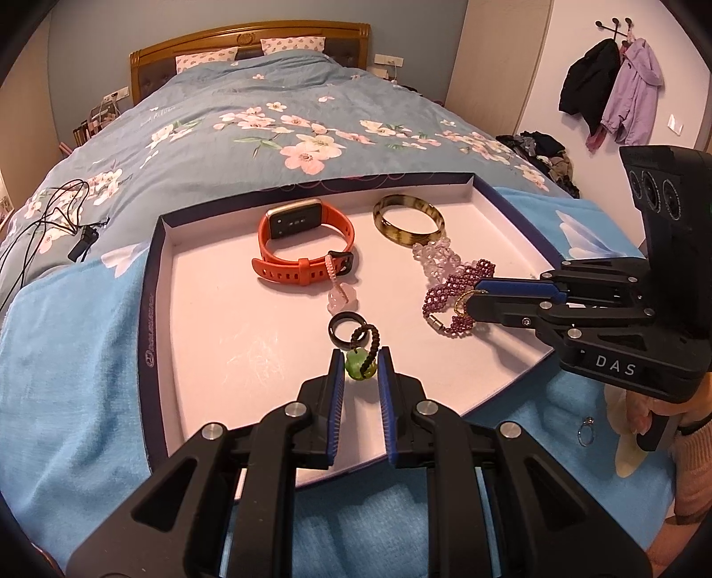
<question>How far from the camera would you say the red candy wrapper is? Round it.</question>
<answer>I can't spot any red candy wrapper.</answer>
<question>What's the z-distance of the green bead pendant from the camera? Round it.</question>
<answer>Approximately 12 centimetres.</answer>
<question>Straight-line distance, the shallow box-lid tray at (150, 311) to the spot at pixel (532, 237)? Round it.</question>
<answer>I get 30 centimetres.</answer>
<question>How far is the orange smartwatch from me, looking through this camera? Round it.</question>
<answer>Roughly 20 centimetres from the viewpoint.</answer>
